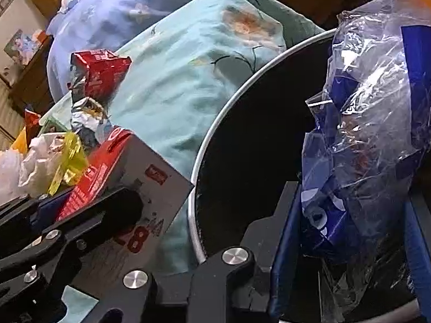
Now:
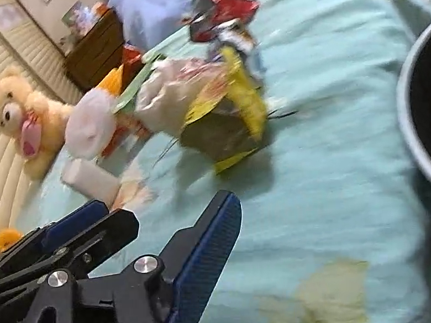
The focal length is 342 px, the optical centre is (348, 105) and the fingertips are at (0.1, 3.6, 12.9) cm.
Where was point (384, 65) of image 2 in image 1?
[181, 144]
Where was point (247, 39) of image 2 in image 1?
[97, 114]
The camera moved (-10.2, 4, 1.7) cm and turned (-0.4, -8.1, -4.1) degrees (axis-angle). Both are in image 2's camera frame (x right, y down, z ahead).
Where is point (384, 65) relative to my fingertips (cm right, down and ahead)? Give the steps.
Match in image 1: (181, 144)
Lens distortion: too large to triangulate
Estimated depth ≈ 20.1 cm
Right of the camera = (x - centre x) * depth / focal length = (384 - 348) * 20.1 / 342 = 2.1 cm
Down from the camera = (y - centre y) * depth / focal length = (65 - 105) * 20.1 / 342 = -2.4 cm
From the fingertips = (right, down, depth) - fingertips = (2.1, -2.4, 20.1) - (0.1, 3.6, 12.9) = (2.0, -6.0, 7.2) cm
Is that point where the fingertips would close? no
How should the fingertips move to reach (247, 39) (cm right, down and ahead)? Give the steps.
Match in image 1: (97, 114)
Lens distortion: too large to triangulate
Estimated depth ≈ 23.9 cm
Right of the camera ≈ -7.3 cm
Down from the camera ≈ -4.8 cm
From the fingertips = (right, down, depth) - fingertips = (-7.3, -4.8, 23.9) - (0.1, 3.6, 12.9) = (-7.4, -8.4, 11.0) cm
Is that point where the fingertips would close? no
